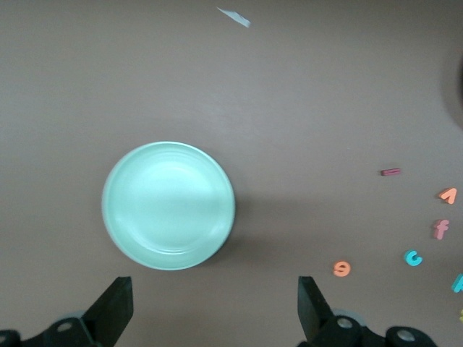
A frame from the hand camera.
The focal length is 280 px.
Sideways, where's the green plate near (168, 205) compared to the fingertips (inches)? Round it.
Left 4 inches.
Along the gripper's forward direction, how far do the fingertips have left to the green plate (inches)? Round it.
About 11 inches.
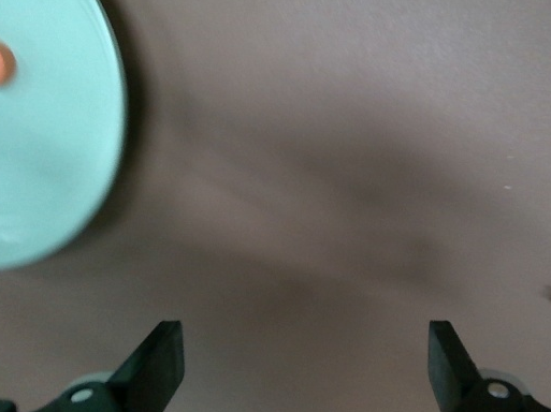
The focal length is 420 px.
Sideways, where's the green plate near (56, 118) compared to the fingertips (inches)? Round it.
Left 6 inches.
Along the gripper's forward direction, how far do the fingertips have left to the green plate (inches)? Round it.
About 3 inches.
